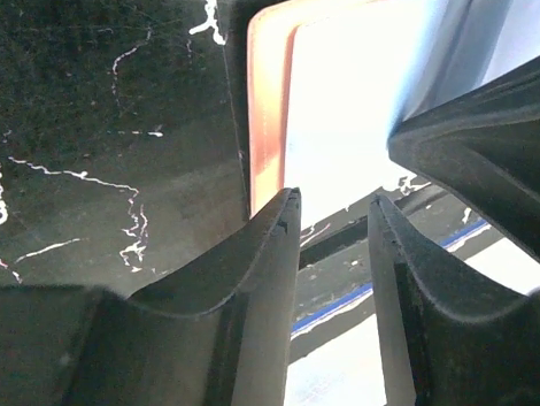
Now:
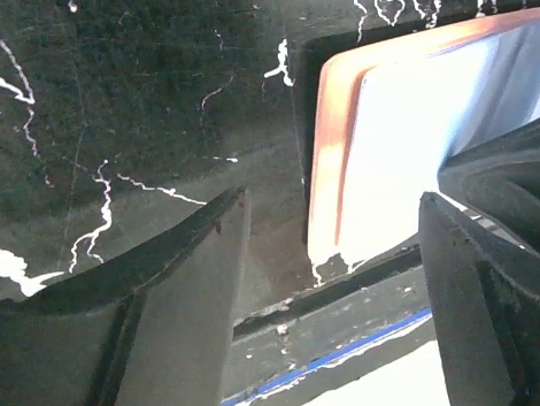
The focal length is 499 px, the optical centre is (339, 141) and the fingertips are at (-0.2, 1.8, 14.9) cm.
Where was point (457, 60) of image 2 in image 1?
[401, 10]
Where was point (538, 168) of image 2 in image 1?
[498, 132]
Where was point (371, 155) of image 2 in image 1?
[313, 122]
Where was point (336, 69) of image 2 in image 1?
[265, 24]
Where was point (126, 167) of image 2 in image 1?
[20, 148]
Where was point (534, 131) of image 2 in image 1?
[494, 92]
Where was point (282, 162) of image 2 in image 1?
[215, 135]
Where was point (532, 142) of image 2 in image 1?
[493, 104]
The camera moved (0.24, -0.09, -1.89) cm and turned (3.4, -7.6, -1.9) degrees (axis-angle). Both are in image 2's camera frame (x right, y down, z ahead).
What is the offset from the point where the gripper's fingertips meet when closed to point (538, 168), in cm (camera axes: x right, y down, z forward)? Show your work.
Same point in image 1: (498, 132)
Lens distortion: small
With the camera's turn undone = (498, 132) rotated by (-3.4, 7.6, 1.9) degrees = (575, 169)
Parallax in x = 575 - 538 = 37 px
Pixels from centre = 575 - 339 = 236 px
Depth = (focal length * move right - pixels from centre * move ahead) / parallax = (499 * 0.24 - 236 * (-1.89)) / 37 = (119.76 - (-446.04)) / 37 = 565.8 / 37 = 15.3 cm
Right of the camera = (x - centre x) * depth / focal length = (538 - 339) * 15.3 / 499 = 6.1 cm
Down from the camera = (y - centre y) * depth / focal length = (168 - 141) * 15.3 / 499 = 0.8 cm
From the fingertips = (right, down, depth) - fingertips = (6.1, 0.8, 15.3) - (-0.2, 1.8, 14.9) = (6.3, -1.0, 0.4) cm
If I closed now, would that point be between the fingertips? no
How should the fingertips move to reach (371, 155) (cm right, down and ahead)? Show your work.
Same point in image 1: (313, 122)
Lens distortion: small
With the camera's turn undone = (313, 122) rotated by (-3.4, 7.6, 1.9) degrees = (379, 152)
Parallax in x = 379 - 371 = 8 px, too small to triangulate
Depth by eye ≈ 17.6 cm
Right of the camera = (x - centre x) * depth / focal length = (371 - 339) * 17.6 / 499 = 1.1 cm
Down from the camera = (y - centre y) * depth / focal length = (155 - 141) * 17.6 / 499 = 0.5 cm
From the fingertips = (right, down, depth) - fingertips = (1.1, 0.5, 17.6) - (-0.2, 1.8, 14.9) = (1.3, -1.3, 2.7) cm
If I closed now, would that point be between the fingertips? no
